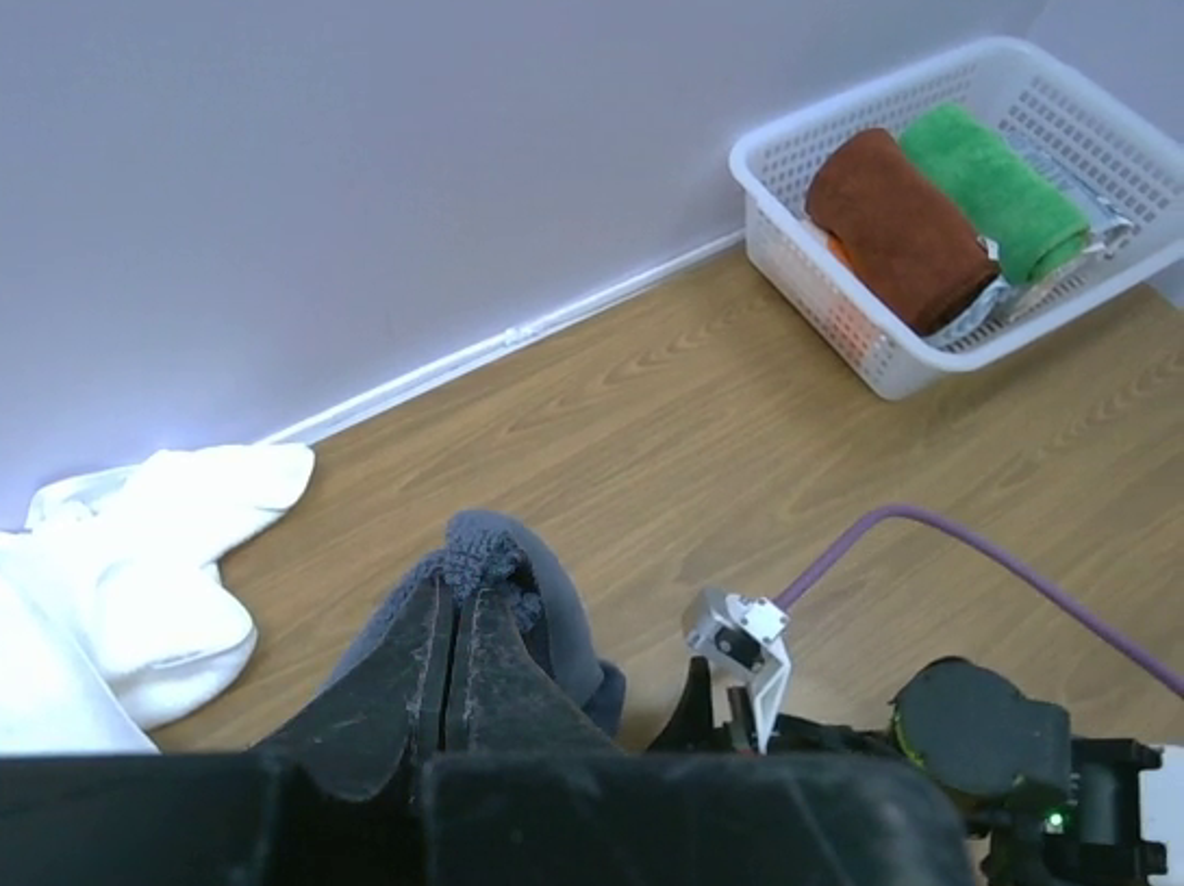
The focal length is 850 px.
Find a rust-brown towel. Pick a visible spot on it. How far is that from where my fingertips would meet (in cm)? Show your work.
Where the fingertips would meet: pixel (461, 598), depth ≈ 14.9 cm
Rust-brown towel: pixel (915, 252), depth ≈ 61.9 cm
Forward = object depth - fingertip depth = 61.9 - 14.9 = 47.0 cm
Right of the fingertips ≈ 31.5 cm
Down from the fingertips ≈ -20.1 cm
Total distance = sqrt(forward^2 + right^2 + down^2) = sqrt(47.0^2 + 31.5^2 + (-20.1)^2) = 60.0 cm
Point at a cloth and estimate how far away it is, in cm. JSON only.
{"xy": [492, 548], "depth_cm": 14.4}
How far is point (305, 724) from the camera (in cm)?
8.6
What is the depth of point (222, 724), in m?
0.556
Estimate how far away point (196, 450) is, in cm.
62.3
